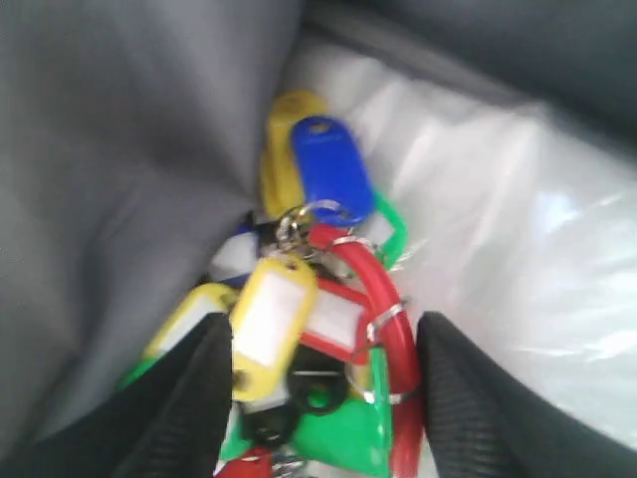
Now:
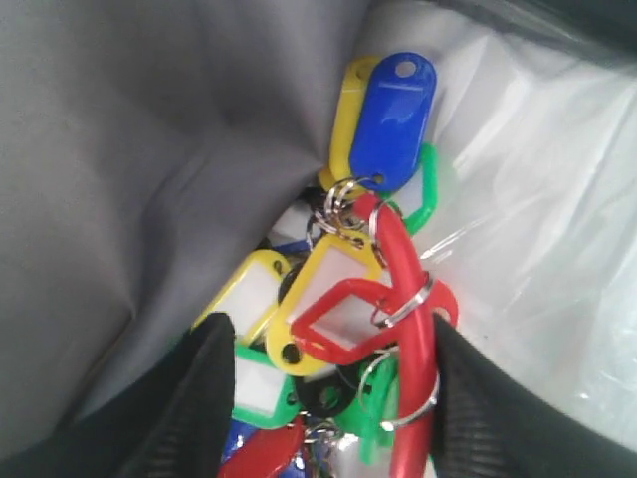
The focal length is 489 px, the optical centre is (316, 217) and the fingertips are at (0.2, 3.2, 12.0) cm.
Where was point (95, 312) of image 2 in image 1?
[40, 352]
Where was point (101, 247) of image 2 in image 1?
[41, 290]
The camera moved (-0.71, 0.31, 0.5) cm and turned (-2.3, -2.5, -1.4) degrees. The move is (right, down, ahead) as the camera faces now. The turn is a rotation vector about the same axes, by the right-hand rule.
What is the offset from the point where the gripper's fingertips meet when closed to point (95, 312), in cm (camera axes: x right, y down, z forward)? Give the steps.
Same point in image 1: (40, 352)
Lens distortion: too large to triangulate
Depth: about 18.6 cm
Right of the camera = (x - centre x) * depth / focal length = (95 - 316) * 18.6 / 489 = -8.4 cm
Down from the camera = (y - centre y) * depth / focal length = (312 - 217) * 18.6 / 489 = 3.6 cm
Offset = (right, down, depth) - fingertips = (-8.4, 3.6, 18.6) - (0.2, 3.2, 12.0) = (-8.6, 0.4, 6.6) cm
Between the fingers? no
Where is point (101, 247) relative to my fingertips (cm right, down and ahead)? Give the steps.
Same point in image 1: (41, 290)
Lens distortion: too large to triangulate
Depth: about 18.4 cm
Right of the camera = (x - centre x) * depth / focal length = (101 - 316) * 18.4 / 489 = -8.1 cm
Down from the camera = (y - centre y) * depth / focal length = (247 - 217) * 18.4 / 489 = 1.1 cm
Offset = (right, down, depth) - fingertips = (-8.1, 1.1, 18.4) - (0.2, 3.2, 12.0) = (-8.3, -2.1, 6.4) cm
Between the fingers? no
